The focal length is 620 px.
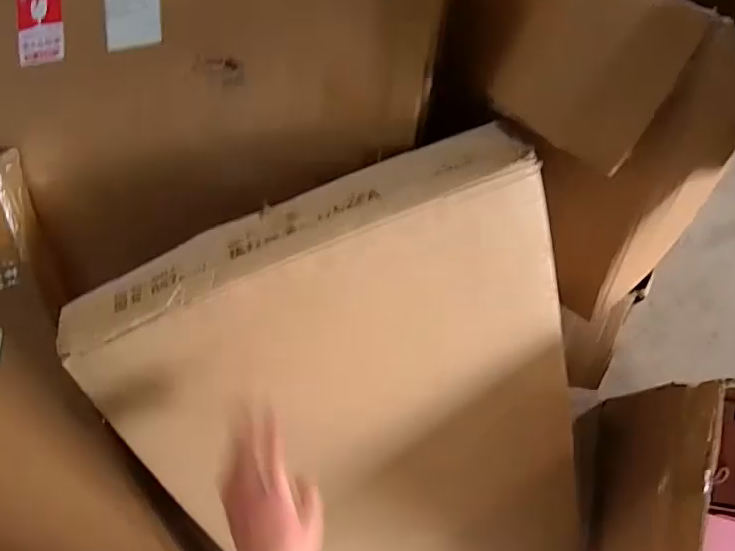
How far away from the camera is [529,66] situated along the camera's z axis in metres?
0.618

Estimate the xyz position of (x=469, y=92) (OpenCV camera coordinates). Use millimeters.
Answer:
(107, -210, 669)

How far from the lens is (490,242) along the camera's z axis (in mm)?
655

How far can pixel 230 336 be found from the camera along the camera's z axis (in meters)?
0.648

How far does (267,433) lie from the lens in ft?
1.910

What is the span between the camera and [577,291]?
2.498 feet

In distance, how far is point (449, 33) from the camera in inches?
26.55

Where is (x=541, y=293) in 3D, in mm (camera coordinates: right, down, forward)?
(207, 18, 718)

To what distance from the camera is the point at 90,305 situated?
25.09 inches

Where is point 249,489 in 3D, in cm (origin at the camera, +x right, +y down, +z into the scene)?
(-11.8, 20.0, 56.0)

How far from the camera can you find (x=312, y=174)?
709 millimetres

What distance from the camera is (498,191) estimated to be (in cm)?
63.2
